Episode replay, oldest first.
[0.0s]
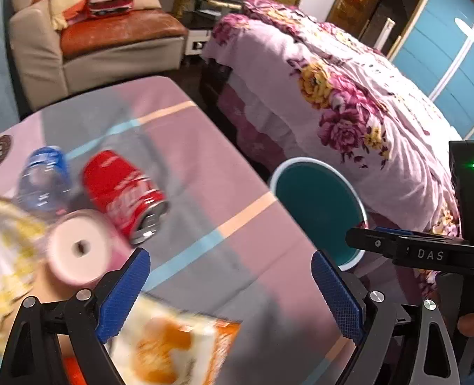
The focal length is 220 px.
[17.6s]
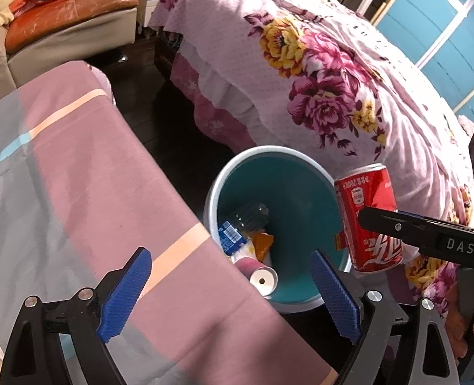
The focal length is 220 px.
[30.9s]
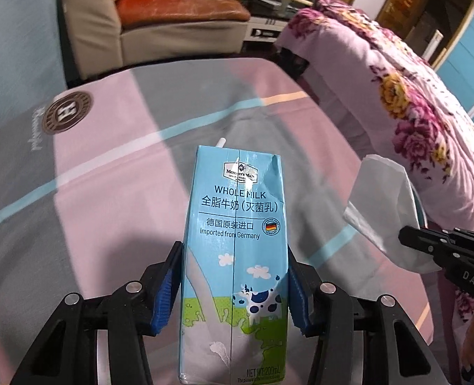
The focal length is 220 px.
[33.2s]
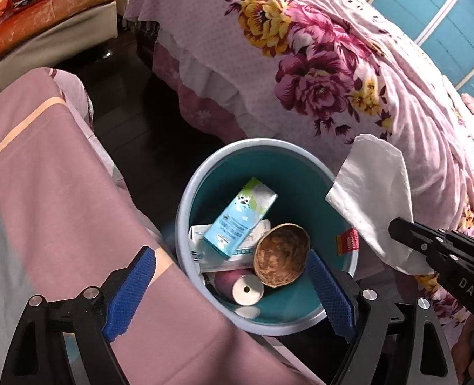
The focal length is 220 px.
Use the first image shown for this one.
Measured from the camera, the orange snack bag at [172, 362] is 14 centimetres away.
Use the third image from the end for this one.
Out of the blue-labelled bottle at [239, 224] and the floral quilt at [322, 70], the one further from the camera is the blue-labelled bottle.
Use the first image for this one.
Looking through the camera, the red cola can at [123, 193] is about 18 centimetres away.
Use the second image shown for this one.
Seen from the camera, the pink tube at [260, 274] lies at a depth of 35 centimetres.
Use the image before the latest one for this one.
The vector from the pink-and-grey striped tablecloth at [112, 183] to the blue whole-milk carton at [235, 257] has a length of 16 centimetres.
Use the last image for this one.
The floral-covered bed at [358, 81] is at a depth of 23 centimetres.
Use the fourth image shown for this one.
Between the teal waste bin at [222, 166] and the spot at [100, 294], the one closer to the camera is the spot at [100, 294].
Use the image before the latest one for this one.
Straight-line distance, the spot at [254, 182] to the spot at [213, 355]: 8 centimetres.
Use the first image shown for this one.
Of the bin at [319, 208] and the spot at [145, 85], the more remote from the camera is the bin at [319, 208].
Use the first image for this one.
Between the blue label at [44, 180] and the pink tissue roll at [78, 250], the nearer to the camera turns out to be the pink tissue roll.
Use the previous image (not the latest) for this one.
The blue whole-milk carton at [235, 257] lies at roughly 9 centimetres from the camera.
